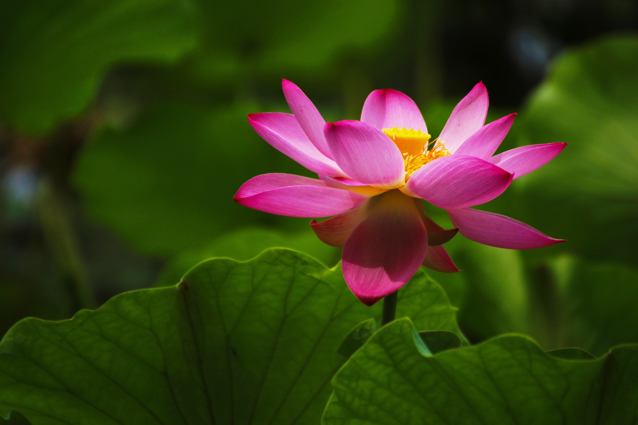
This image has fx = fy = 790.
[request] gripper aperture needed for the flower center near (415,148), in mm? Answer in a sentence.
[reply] Side to side, the width of the flower center near (415,148) is about 46 millimetres.
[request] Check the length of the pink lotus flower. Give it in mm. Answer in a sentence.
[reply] The estimate for the length of the pink lotus flower is 182 millimetres.
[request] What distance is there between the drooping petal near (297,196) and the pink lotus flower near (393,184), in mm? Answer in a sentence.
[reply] Measured in 3D, the distance from the drooping petal near (297,196) to the pink lotus flower near (393,184) is 57 millimetres.
